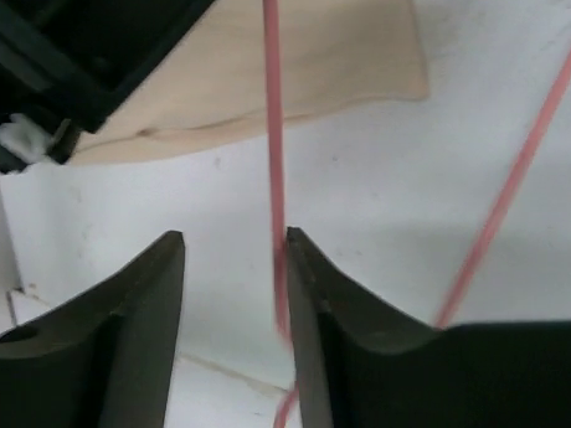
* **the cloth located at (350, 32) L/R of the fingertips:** right
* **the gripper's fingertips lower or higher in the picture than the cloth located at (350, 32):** lower
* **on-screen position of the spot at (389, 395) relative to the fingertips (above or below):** below
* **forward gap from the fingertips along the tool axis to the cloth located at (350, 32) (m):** 0.154
